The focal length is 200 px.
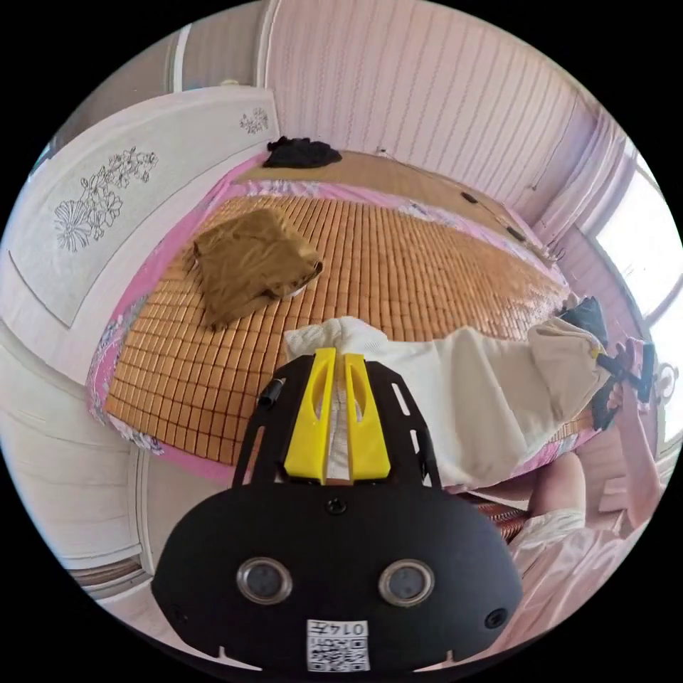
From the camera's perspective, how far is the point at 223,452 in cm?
26.7

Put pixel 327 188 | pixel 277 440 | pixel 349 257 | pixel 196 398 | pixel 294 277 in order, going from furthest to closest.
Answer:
pixel 327 188, pixel 349 257, pixel 294 277, pixel 196 398, pixel 277 440

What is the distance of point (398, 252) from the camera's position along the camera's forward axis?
0.53m

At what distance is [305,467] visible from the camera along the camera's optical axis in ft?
0.20

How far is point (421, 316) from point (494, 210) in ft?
4.91

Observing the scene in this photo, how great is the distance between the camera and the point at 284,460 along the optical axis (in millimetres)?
62

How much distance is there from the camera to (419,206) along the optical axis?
743 millimetres

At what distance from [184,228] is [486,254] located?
1.17 m

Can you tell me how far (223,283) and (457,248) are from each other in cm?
76.4

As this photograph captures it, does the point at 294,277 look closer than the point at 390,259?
Yes

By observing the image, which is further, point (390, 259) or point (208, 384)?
point (390, 259)

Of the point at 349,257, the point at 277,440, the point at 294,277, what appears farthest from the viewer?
the point at 349,257

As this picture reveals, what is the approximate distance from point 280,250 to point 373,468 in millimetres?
481

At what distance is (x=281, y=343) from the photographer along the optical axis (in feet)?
1.20

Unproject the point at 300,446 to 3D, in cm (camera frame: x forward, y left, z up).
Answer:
(6.6, 1.6, -3.5)

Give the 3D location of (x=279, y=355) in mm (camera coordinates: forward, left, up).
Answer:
(354, 116, -12)

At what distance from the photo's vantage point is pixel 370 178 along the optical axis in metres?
0.83

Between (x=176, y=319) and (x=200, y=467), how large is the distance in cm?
31.2

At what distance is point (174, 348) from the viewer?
322 mm

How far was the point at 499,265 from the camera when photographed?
0.64 metres

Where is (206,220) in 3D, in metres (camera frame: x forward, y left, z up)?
(0.519, 0.484, 0.453)

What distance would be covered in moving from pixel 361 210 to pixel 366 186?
293mm

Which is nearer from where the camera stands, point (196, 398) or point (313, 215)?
point (196, 398)
